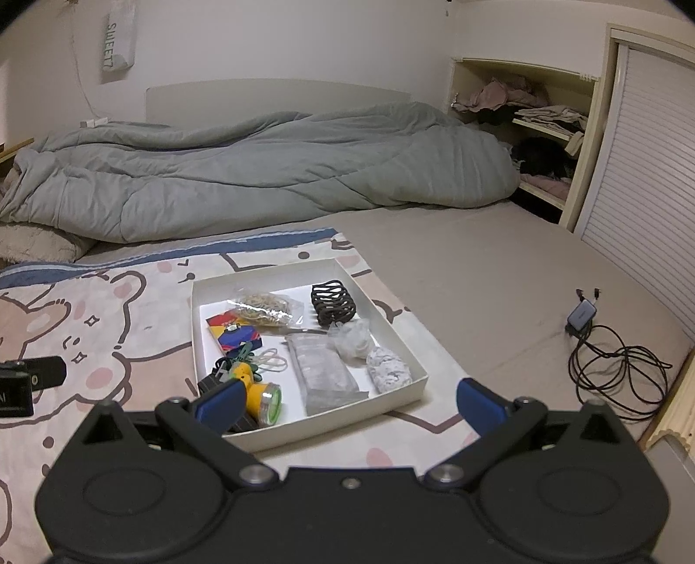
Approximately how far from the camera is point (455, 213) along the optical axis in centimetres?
103.4

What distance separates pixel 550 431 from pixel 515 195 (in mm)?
1414

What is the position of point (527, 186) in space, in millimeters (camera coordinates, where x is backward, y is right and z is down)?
(-1162, 740, -406)

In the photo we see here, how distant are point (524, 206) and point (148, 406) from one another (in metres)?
1.424

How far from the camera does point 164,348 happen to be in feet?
1.433

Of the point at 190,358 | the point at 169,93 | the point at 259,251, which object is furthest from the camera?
the point at 169,93

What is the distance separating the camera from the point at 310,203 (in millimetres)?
892

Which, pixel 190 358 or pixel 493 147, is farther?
pixel 493 147

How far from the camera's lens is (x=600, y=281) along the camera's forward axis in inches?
29.87

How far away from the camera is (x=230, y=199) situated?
2.604 ft

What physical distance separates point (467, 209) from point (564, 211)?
15.28 inches

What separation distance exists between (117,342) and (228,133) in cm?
83.4

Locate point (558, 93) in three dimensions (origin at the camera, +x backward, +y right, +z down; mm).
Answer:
(-1129, 1008, -936)

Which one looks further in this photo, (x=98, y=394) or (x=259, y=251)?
(x=259, y=251)

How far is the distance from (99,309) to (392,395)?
54.2cm

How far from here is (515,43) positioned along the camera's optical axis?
3.166 ft

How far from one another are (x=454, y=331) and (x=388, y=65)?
50.98 inches

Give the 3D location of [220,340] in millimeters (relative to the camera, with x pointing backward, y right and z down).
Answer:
(-444, -186, 84)

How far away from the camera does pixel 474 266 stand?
0.749 meters

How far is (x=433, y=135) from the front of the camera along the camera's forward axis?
1164 millimetres

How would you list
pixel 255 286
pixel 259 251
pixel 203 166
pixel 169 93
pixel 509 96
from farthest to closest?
pixel 509 96
pixel 169 93
pixel 203 166
pixel 259 251
pixel 255 286

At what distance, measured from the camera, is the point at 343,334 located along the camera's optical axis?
461 millimetres
